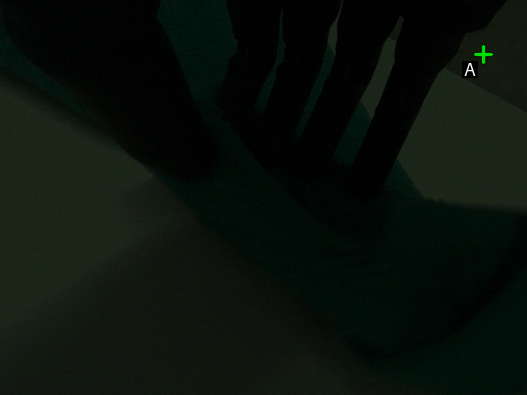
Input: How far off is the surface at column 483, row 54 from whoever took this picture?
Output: around 489 millimeters
